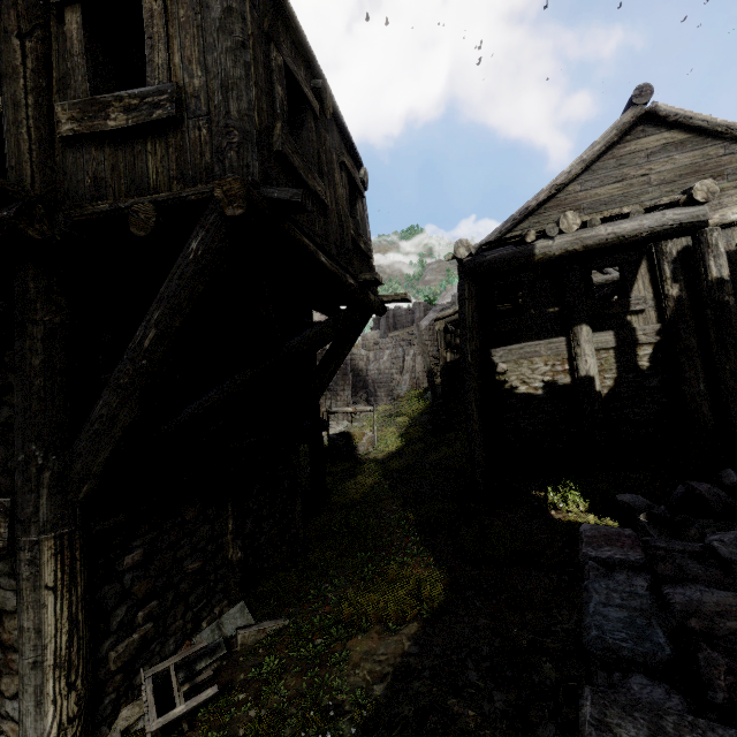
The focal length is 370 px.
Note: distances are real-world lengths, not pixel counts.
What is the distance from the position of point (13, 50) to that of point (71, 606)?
5.26 metres

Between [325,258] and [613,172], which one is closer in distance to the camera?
[325,258]

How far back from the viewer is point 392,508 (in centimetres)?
883

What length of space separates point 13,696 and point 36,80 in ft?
18.9

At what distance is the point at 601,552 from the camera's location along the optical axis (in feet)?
12.3

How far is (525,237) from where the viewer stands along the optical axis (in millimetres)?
8047

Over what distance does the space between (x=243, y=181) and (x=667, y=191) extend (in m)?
10.7

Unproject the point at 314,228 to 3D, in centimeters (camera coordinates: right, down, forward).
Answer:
(-67, -175, 462)

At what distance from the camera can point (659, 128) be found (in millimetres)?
8953

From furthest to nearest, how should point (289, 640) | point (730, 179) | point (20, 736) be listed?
point (730, 179), point (289, 640), point (20, 736)

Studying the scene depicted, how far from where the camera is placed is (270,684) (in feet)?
13.3

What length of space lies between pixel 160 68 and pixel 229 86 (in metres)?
0.80

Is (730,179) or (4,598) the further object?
(730,179)

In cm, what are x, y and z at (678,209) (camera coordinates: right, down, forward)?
(603, -310, 716)

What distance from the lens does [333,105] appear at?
582 cm

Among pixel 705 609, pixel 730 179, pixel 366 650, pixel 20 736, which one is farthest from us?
pixel 730 179

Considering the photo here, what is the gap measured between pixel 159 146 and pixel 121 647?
16.5 ft

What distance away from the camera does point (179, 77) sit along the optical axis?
3.34 metres

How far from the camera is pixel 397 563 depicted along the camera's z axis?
5.68 metres

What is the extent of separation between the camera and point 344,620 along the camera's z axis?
4.99m

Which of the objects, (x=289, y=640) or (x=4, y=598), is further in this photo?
(x=289, y=640)

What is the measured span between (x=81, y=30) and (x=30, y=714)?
20.6ft

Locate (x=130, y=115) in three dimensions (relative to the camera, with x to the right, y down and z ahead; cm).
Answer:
(-217, -231, 336)
